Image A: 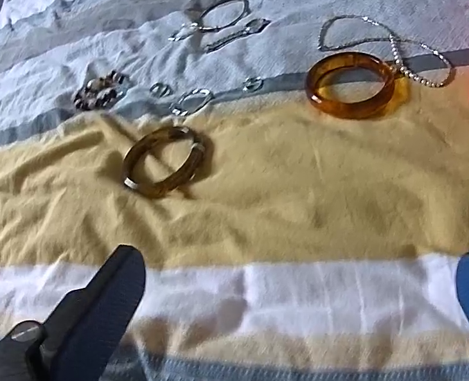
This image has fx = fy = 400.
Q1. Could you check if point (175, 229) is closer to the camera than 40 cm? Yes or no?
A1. Yes.

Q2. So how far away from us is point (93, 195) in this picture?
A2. It's about 32 cm away.

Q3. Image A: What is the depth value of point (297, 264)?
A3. Roughly 24 cm.

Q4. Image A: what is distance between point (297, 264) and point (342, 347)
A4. 6 cm or so.

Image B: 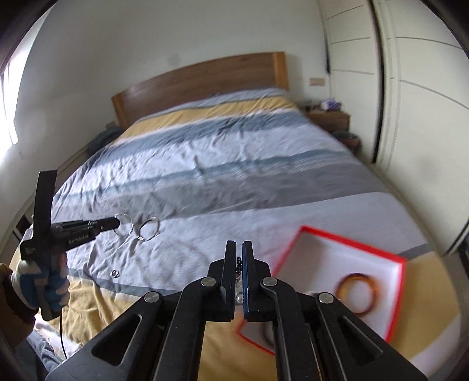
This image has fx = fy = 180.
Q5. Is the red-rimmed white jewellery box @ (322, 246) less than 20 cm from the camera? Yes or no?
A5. No.

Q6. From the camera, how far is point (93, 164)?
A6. The depth is 103 cm.

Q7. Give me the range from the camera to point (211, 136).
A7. Approximately 86 cm.

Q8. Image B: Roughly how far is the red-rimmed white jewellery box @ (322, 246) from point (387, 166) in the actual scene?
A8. Estimated: 118 cm.

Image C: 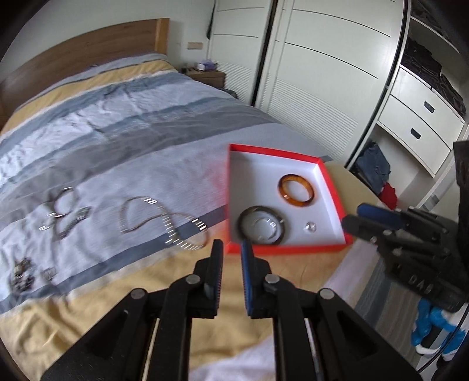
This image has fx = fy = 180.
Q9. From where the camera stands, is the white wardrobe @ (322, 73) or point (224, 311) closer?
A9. Point (224, 311), it seems.

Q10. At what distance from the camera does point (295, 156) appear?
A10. 36 cm, roughly.

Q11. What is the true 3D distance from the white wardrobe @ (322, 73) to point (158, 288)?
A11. Around 125 cm.

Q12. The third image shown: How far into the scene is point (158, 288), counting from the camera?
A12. Estimated at 19 cm.

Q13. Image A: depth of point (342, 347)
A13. Maybe 19 cm.

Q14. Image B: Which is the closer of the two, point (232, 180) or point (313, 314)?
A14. Point (313, 314).

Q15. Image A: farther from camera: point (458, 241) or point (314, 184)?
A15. point (314, 184)

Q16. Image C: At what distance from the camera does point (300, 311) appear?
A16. Maybe 6 cm.

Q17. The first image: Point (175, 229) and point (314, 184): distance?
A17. About 10 cm, straight-line.

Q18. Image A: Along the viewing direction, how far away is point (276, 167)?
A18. Looks like 29 cm.

